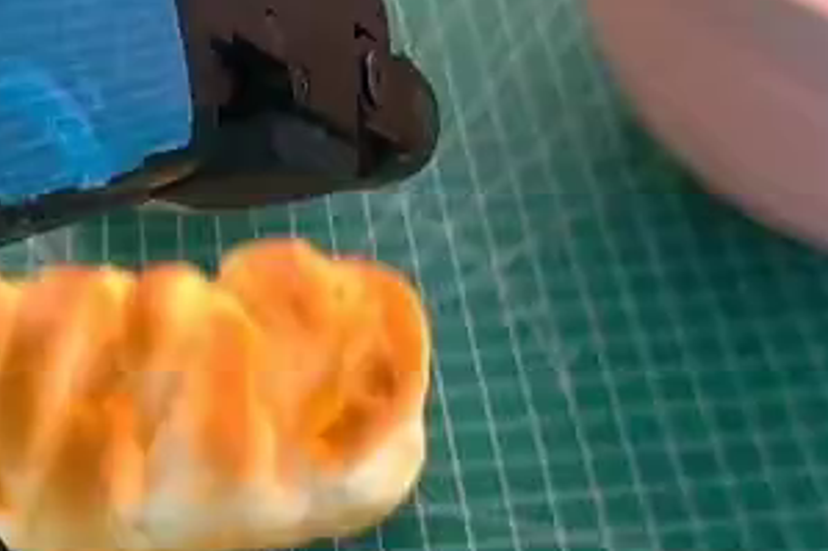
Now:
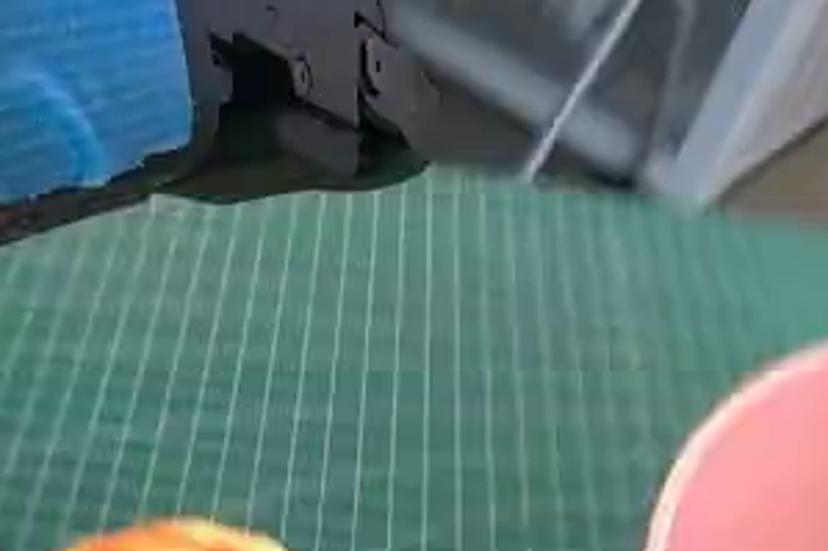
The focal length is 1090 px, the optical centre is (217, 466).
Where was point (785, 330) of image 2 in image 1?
out of view
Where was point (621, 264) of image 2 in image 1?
out of view
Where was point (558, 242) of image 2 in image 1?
out of view
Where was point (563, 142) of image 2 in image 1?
out of view
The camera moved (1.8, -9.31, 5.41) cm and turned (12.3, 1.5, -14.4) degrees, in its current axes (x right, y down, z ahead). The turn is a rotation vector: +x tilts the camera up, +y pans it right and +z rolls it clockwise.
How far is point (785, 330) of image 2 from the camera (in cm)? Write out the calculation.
Same point in image 1: out of view, so can't triangulate
Depth ≈ 36.7 cm
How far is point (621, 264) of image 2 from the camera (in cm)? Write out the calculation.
Same point in image 1: out of view, so can't triangulate
Depth ≈ 38.6 cm
